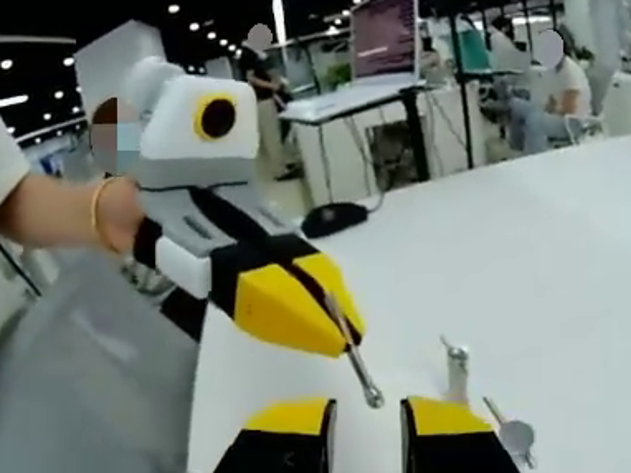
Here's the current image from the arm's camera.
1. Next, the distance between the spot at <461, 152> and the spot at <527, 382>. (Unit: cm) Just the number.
204.7
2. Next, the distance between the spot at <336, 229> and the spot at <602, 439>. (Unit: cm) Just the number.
43.9
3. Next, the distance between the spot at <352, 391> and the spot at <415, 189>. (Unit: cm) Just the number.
43.5
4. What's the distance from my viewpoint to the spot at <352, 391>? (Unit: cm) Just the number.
26.5
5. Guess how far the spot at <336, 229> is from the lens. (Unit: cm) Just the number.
52.8
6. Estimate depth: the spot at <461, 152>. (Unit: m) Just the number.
2.011
